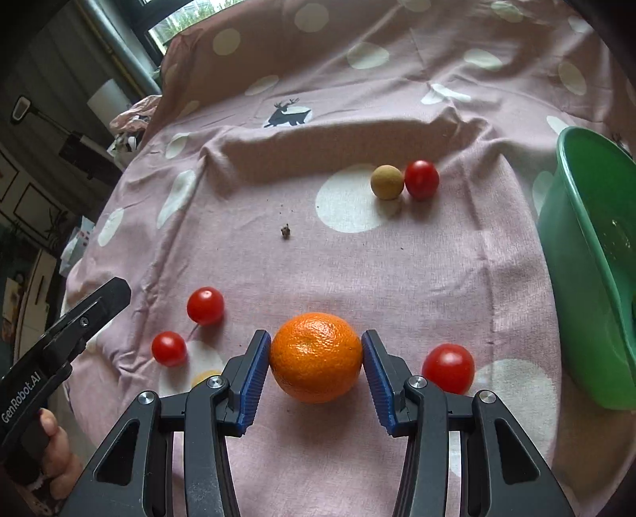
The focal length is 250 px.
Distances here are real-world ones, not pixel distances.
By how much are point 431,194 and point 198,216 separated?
0.201 m

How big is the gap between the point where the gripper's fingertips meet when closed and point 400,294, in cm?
5.6

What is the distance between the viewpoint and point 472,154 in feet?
0.449

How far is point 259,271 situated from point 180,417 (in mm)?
126

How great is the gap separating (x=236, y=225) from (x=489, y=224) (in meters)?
0.198

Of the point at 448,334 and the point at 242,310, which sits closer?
the point at 448,334

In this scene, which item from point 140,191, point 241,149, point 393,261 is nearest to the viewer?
point 393,261

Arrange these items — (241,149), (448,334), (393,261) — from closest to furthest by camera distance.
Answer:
(448,334)
(393,261)
(241,149)

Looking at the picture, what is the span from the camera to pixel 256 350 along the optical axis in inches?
3.85

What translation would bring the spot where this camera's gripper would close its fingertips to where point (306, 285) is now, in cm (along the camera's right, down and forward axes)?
(-0.8, -2.8, 3.1)

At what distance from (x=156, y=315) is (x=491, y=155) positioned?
0.937ft

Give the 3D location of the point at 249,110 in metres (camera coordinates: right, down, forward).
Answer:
(-0.103, -0.246, 0.302)

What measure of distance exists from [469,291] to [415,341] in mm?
43

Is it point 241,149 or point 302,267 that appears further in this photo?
point 241,149

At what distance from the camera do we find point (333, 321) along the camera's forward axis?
114mm

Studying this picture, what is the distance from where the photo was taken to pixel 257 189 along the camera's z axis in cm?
21.6

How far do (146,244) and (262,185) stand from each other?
0.137 meters

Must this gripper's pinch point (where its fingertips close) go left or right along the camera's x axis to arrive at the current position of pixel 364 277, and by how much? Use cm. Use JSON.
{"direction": "right", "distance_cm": 2.8}

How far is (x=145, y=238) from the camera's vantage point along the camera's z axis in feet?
0.712

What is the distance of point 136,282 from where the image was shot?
178mm

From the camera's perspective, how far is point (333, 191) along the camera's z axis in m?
0.191

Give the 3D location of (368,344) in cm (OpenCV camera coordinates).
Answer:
(2.2, 3.1, 10.3)

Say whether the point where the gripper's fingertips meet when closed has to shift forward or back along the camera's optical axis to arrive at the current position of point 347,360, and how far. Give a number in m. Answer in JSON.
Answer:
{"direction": "back", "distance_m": 0.027}

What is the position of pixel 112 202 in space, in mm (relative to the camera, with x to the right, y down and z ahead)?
(-371, -128, 314)

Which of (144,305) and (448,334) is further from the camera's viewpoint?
(144,305)

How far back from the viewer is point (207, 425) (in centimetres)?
5.4

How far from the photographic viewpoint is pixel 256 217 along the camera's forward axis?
201mm
